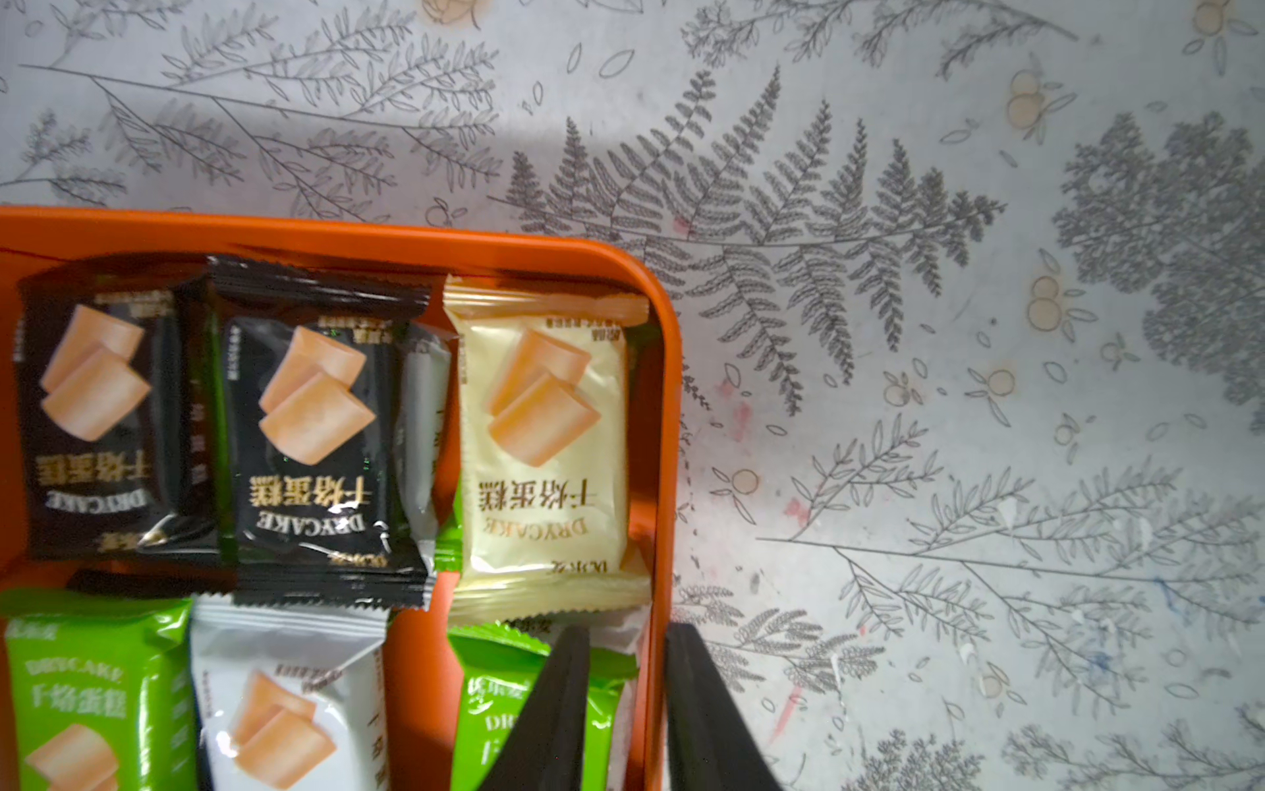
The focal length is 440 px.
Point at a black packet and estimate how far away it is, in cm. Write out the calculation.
Pixel: (313, 523)
Endpoints: (319, 271), (322, 602)
Apparent size = √((322 - 319)² + (602 - 271)²) = 331 px
Actual size ≈ 8.4 cm
Distance from the camera = focal length × actual size / apparent size = 440 × 8.4 / 331 = 11.2 cm
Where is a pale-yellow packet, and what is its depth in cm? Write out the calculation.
Pixel: (542, 358)
Endpoints: (461, 450), (625, 449)
Apparent size = √((625 - 461)² + (450 - 449)²) = 164 px
Actual size ≈ 4.3 cm
Distance from the camera = focal length × actual size / apparent size = 440 × 4.3 / 164 = 11.5 cm
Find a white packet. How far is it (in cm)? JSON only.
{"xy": [287, 668], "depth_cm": 11.9}
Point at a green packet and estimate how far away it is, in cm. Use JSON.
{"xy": [120, 690], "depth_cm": 11.7}
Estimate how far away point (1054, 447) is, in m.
0.146
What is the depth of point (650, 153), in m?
0.141
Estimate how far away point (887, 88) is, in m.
0.139
